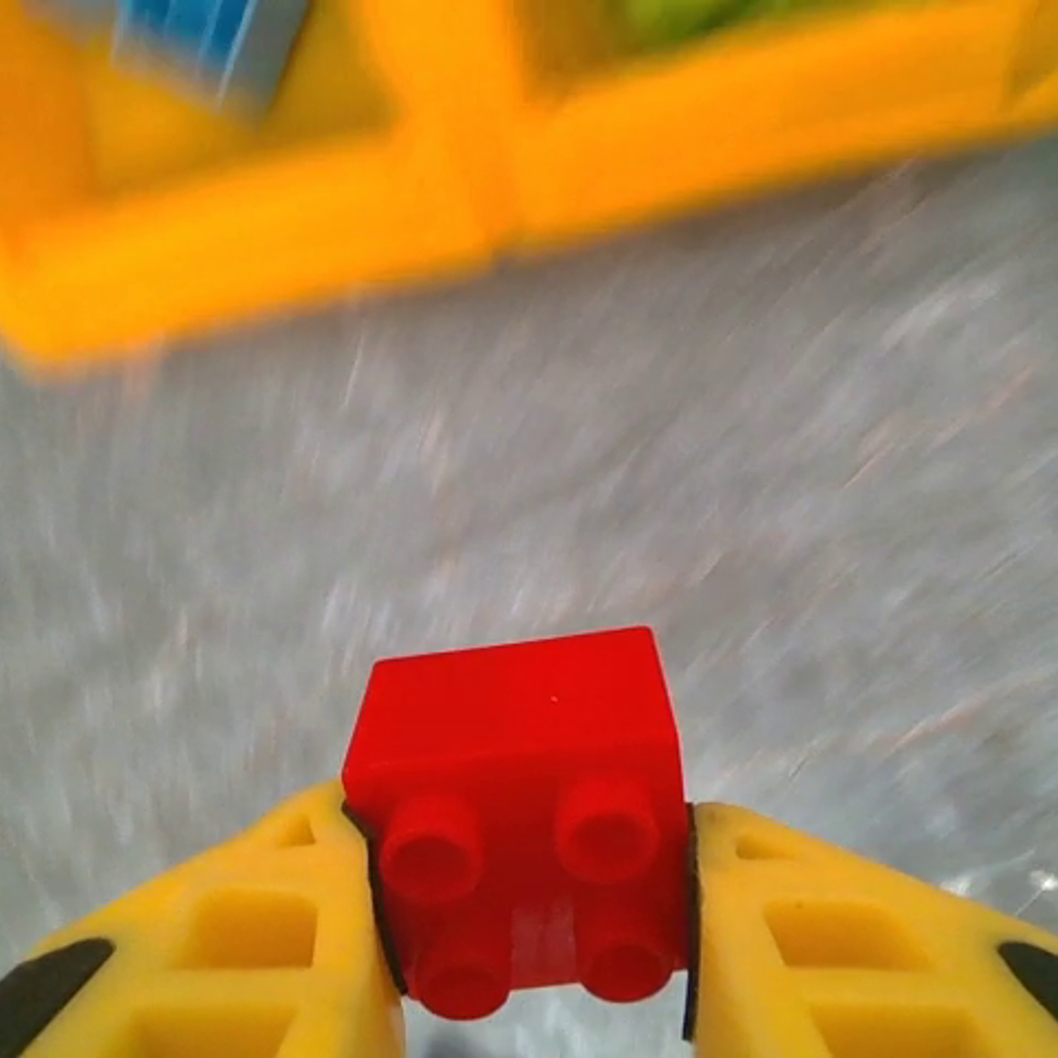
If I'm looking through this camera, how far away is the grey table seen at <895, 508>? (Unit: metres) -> 0.204 m
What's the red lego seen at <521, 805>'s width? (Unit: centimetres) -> 3.1 cm
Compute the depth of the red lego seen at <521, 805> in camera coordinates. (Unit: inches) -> 3.2 in
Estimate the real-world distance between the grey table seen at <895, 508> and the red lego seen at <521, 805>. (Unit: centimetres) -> 15.2 cm
